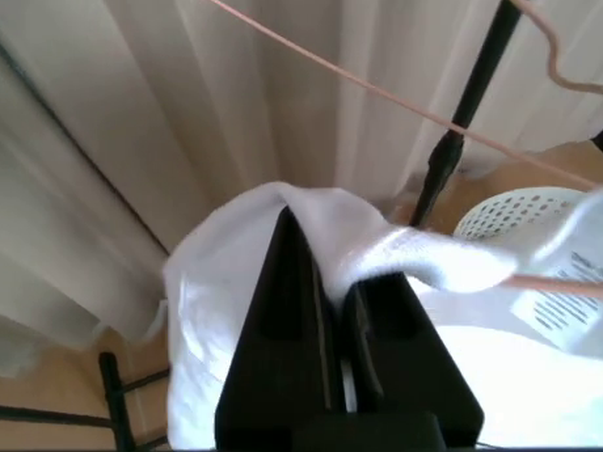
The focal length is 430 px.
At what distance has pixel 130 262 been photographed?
0.958 meters

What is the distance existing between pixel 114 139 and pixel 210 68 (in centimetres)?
18.3

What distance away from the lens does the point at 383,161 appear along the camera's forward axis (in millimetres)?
1091

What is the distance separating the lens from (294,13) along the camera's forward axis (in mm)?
636

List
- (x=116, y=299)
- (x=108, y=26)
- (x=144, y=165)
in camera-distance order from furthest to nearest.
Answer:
(x=116, y=299), (x=144, y=165), (x=108, y=26)

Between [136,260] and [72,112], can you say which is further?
[136,260]

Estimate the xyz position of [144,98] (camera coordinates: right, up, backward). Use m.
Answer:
(-0.233, 0.190, -0.628)

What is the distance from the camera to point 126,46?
54.9cm

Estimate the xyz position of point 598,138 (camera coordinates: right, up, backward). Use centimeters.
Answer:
(102.6, 30.4, -148.6)

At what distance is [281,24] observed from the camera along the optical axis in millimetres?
641

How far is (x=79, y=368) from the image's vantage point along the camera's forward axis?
1212 millimetres

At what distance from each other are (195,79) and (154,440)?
3.160ft

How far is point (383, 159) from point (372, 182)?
0.302 feet

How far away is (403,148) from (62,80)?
30.79 inches

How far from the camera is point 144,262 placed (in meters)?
0.952

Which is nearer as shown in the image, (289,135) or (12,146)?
(12,146)

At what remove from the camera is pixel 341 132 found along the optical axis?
920 millimetres

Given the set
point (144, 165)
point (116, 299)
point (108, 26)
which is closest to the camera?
point (108, 26)

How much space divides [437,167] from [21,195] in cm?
63.2

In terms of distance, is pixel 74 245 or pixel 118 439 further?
pixel 118 439

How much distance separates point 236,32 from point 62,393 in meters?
1.117

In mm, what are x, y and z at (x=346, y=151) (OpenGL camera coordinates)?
(105, 174, -993)

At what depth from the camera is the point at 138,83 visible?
1.967 feet
